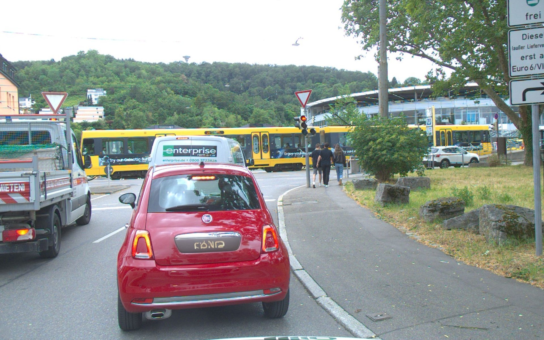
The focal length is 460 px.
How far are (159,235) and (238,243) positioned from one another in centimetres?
70

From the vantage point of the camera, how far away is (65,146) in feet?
29.1

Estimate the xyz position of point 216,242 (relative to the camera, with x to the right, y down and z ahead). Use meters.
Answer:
(-0.53, 0.63, 4.03)

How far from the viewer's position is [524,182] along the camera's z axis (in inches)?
619

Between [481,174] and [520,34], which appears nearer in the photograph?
[520,34]

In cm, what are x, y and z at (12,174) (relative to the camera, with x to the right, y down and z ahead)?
(-453, 13, 784)

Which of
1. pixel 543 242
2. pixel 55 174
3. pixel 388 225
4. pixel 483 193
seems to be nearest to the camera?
pixel 543 242

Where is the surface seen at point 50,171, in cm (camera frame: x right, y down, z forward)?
(-390, 7, 790)

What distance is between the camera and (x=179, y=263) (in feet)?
12.9

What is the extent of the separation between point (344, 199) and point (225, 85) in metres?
36.8

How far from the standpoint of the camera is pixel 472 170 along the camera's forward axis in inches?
907

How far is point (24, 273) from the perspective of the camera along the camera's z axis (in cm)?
635

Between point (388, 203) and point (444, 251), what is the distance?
4166 mm

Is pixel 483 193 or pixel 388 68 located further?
pixel 388 68

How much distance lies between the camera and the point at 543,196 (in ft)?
38.2

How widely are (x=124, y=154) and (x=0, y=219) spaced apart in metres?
26.8

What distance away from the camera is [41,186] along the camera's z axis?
6251 mm

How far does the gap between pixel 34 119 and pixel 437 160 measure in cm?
2787

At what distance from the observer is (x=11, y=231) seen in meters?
6.60

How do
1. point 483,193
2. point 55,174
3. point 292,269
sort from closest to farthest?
point 292,269, point 55,174, point 483,193

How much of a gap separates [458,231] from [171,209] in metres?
5.60

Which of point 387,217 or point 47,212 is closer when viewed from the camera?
point 47,212

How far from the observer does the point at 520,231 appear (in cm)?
650
